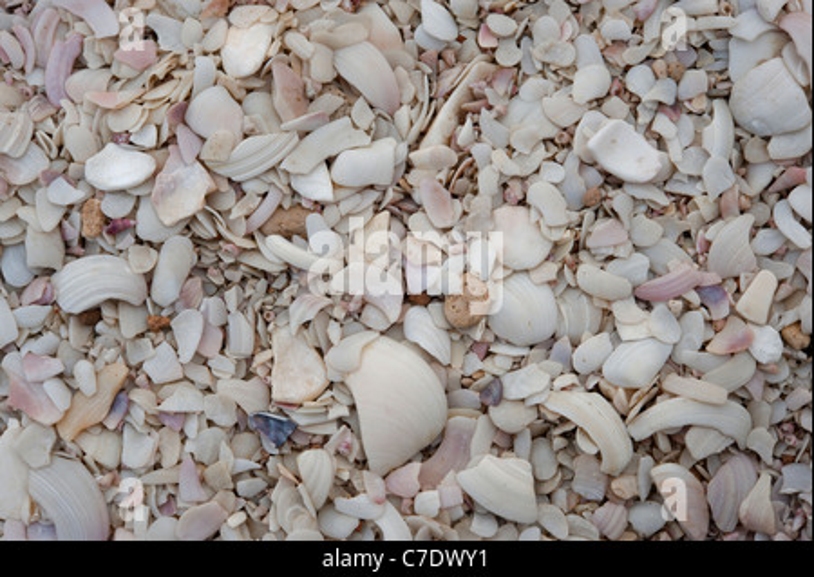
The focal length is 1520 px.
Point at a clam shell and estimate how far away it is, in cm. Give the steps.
Pixel: (525, 312)
Edges: (521, 344), (527, 274)
Span in the image = √((527 - 521)² + (344 - 274)²) = 70 px
Physical span ≈ 2.1 cm
Depth = focal length × physical span / span in the image = 1520 × 2.1 / 70 = 45.6 cm
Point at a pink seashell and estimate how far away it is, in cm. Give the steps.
Pixel: (62, 66)
Edges: (51, 102), (73, 33)
Span in the image = √((73 - 51)² + (102 - 33)²) = 72 px
Physical span ≈ 2.2 cm
Depth = focal length × physical span / span in the image = 1520 × 2.2 / 72 = 46.4 cm
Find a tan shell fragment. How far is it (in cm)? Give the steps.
Pixel: (93, 404)
Edges: (62, 436), (125, 366)
Span in the image = √((125 - 62)² + (436 - 366)²) = 94 px
Physical span ≈ 2.9 cm
Depth = focal length × physical span / span in the image = 1520 × 2.9 / 94 = 46.9 cm
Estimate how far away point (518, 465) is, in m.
0.45
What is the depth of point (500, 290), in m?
0.45
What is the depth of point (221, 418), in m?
0.46
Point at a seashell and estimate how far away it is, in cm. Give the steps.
Pixel: (393, 402)
Edges: (364, 333), (413, 454)
Span in the image = √((413 - 364)² + (454 - 333)²) = 131 px
Physical span ≈ 3.9 cm
Depth = focal length × physical span / span in the image = 1520 × 3.9 / 131 = 45.3 cm
